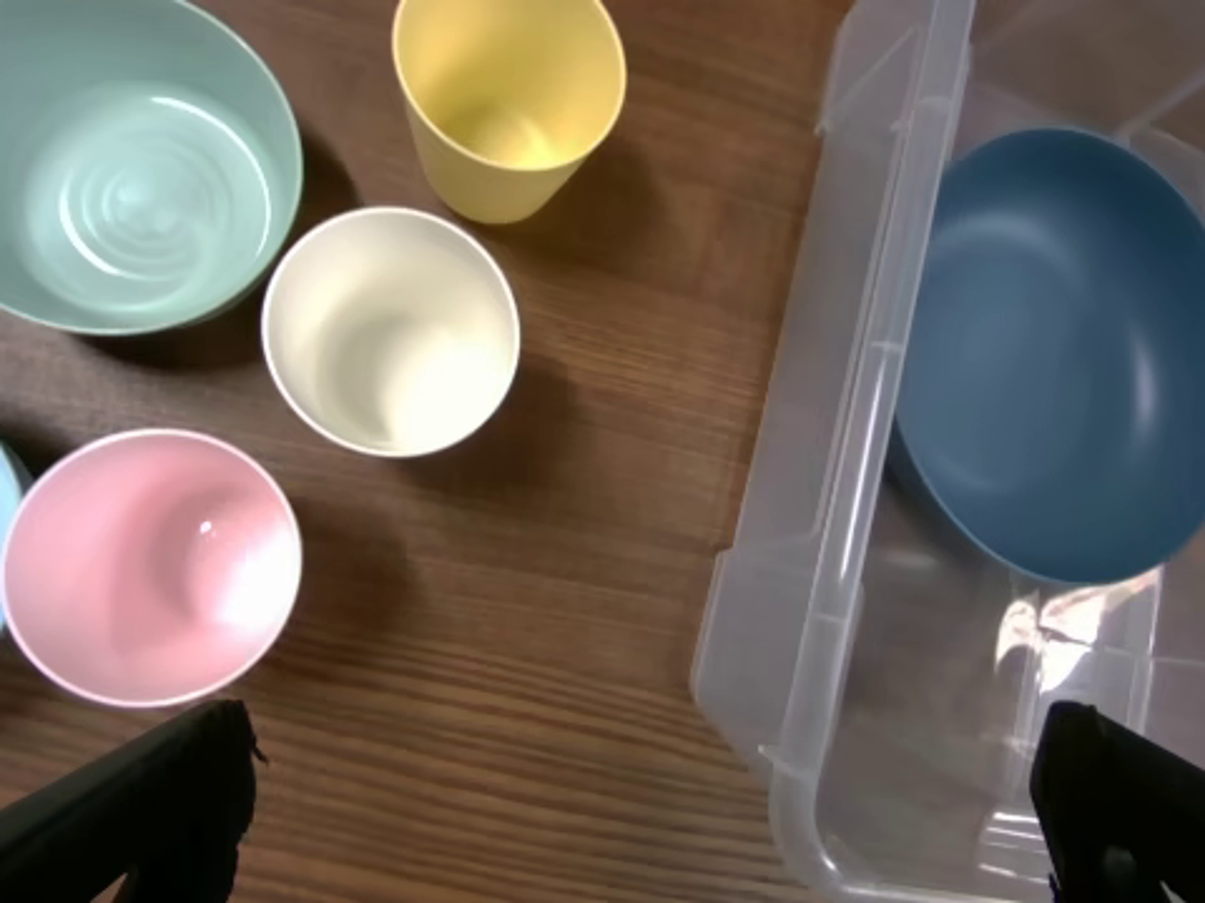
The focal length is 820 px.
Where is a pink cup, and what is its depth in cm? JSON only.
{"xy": [154, 543], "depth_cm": 29.5}
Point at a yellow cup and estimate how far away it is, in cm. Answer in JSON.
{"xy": [510, 63], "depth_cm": 32.2}
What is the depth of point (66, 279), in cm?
29.9
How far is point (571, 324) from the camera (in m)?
0.35
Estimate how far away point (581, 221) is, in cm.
35.6
